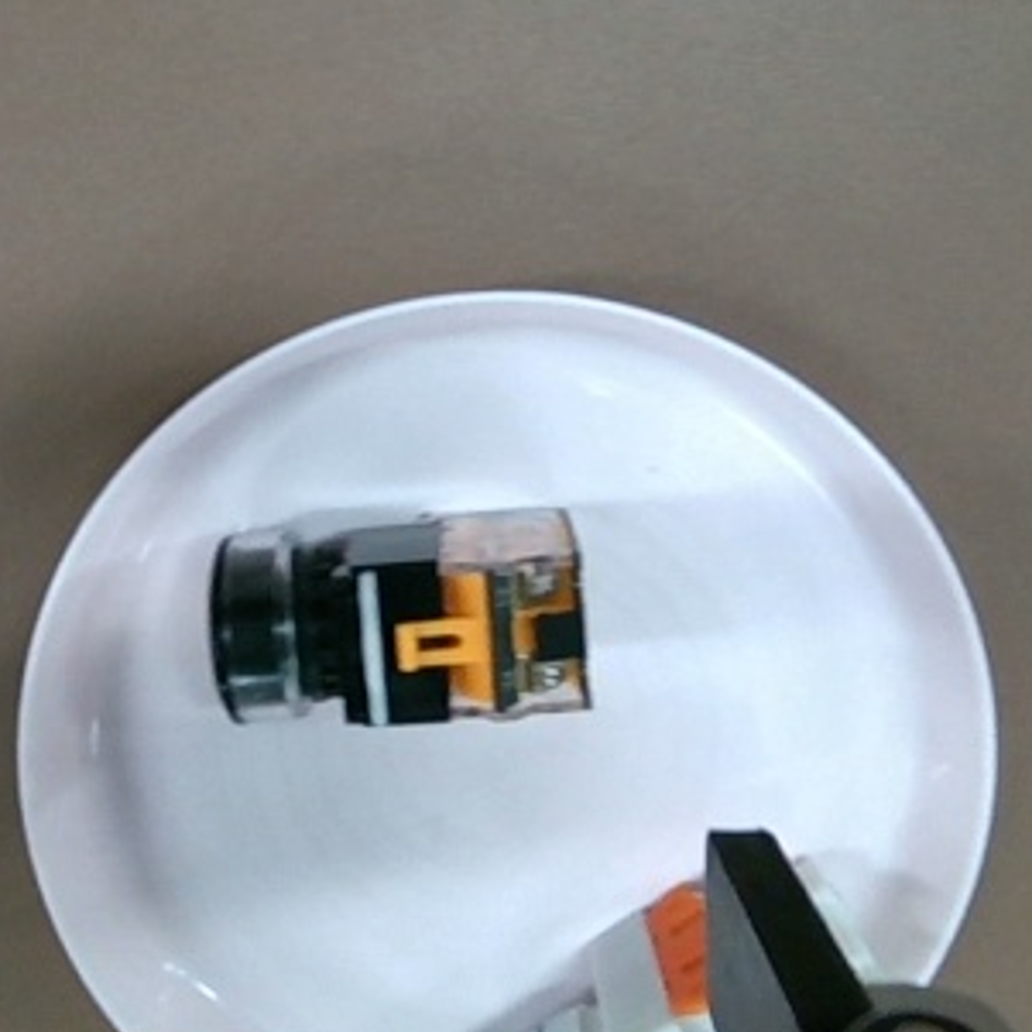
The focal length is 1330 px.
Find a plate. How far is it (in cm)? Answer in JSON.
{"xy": [320, 917], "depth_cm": 27.0}
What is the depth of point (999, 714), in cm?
26.5
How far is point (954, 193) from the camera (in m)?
0.250
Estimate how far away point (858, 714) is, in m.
0.261
